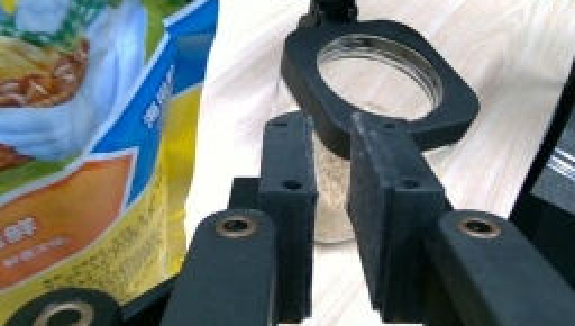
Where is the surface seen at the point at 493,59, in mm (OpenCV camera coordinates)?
(166, -83, 388)

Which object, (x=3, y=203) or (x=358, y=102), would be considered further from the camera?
(x=358, y=102)

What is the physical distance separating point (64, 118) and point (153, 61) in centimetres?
2.7

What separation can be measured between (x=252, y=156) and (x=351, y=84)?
3.52 inches

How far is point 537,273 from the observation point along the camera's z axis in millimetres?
64

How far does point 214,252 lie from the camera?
6.9cm

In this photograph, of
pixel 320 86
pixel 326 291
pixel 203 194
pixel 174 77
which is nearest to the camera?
pixel 174 77

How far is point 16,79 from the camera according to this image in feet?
0.26

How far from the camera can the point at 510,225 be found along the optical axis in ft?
0.25

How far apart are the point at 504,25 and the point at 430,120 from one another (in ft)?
0.97

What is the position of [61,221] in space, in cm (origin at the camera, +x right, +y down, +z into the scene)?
(-4.8, 1.3, 10.6)

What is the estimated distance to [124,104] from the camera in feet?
0.34

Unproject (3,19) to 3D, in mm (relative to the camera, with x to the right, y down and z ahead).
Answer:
(-43, -22, 75)

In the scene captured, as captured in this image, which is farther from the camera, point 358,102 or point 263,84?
point 263,84

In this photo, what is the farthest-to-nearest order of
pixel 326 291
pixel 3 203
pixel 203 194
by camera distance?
pixel 203 194
pixel 326 291
pixel 3 203

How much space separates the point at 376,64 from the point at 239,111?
110 millimetres

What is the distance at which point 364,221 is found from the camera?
0.305 feet

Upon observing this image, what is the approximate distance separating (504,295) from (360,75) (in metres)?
0.16

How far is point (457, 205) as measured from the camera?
279mm

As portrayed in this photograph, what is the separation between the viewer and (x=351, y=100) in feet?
0.67

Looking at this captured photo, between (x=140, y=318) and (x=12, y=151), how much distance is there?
0.04 metres

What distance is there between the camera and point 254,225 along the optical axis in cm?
7.5

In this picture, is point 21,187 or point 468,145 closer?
point 21,187
